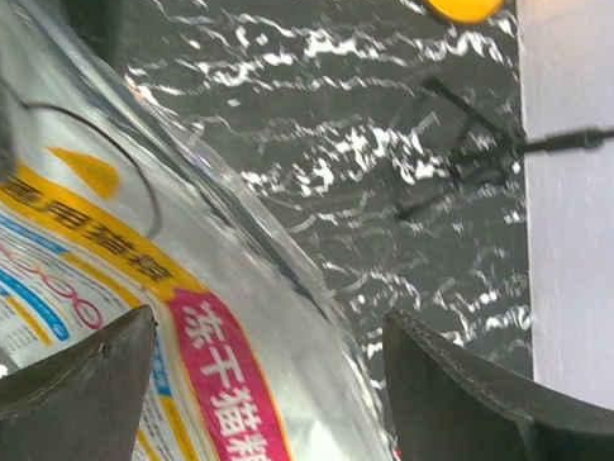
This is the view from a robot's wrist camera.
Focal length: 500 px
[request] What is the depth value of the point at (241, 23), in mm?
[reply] 460 millimeters
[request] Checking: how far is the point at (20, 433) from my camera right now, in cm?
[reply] 6.7 centimeters
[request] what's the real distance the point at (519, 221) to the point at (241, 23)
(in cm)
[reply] 43.6 centimeters
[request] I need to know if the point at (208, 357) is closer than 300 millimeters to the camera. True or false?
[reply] True
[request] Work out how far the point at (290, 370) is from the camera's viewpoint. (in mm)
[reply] 168 millimeters
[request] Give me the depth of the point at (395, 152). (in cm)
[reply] 55.7 centimeters
